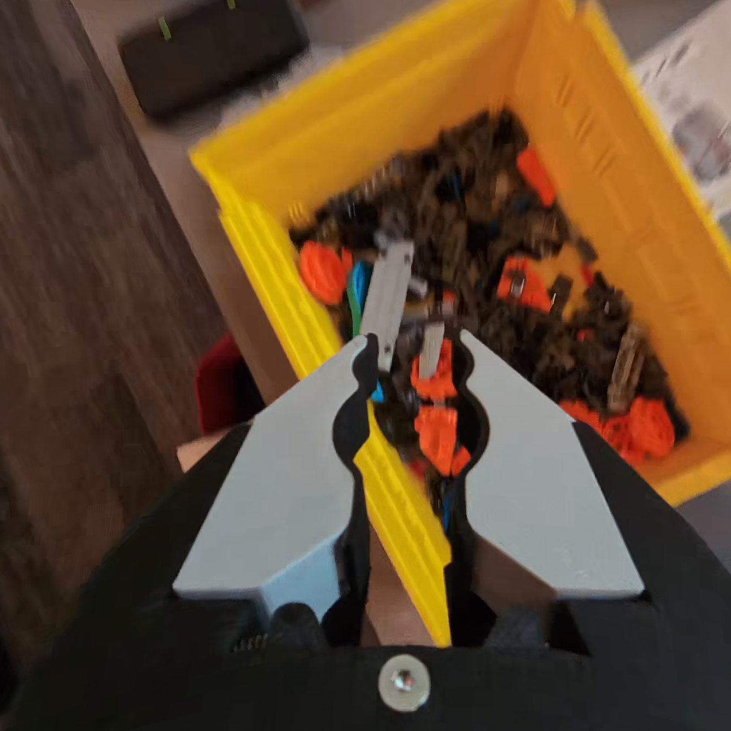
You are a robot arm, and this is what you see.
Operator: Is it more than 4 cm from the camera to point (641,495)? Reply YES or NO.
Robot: YES
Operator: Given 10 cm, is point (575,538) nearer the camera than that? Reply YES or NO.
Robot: YES
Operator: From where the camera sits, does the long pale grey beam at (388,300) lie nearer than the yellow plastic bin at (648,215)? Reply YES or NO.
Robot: NO
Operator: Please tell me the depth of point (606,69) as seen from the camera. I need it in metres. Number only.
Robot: 0.213
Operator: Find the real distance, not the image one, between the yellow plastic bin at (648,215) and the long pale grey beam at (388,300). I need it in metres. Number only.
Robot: 0.160
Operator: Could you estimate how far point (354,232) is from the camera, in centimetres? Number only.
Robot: 29.5
